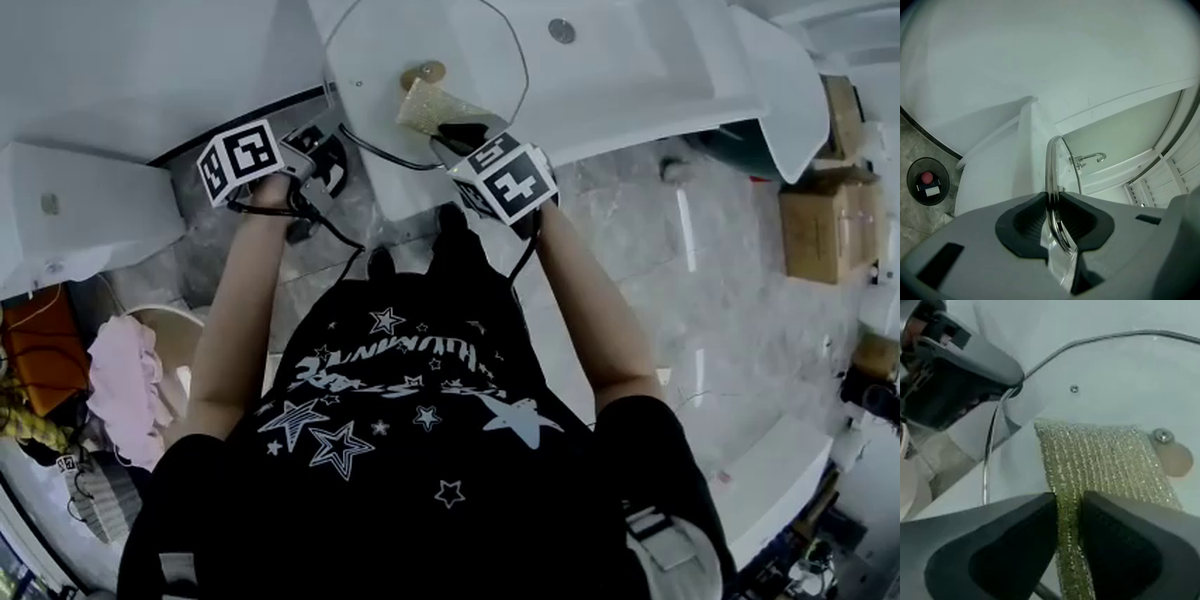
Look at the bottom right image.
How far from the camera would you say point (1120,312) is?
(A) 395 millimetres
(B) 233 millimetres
(A) 395 millimetres

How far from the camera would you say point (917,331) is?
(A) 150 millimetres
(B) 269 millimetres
(A) 150 millimetres

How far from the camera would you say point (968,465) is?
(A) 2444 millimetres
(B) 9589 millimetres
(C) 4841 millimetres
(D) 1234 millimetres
(D) 1234 millimetres

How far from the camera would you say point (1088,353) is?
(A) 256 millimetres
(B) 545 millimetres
(B) 545 millimetres

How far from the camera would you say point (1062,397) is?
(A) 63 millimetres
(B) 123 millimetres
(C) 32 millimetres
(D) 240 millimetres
(D) 240 millimetres

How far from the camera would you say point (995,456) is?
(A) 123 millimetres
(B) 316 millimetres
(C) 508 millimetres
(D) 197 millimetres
(D) 197 millimetres

